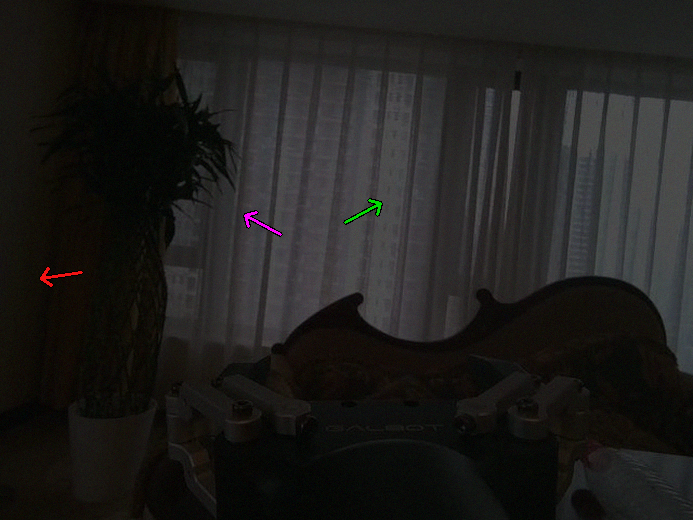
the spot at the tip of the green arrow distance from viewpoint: 7.9 ft
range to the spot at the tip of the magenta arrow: 7.9 ft
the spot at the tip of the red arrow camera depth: 7.4 ft
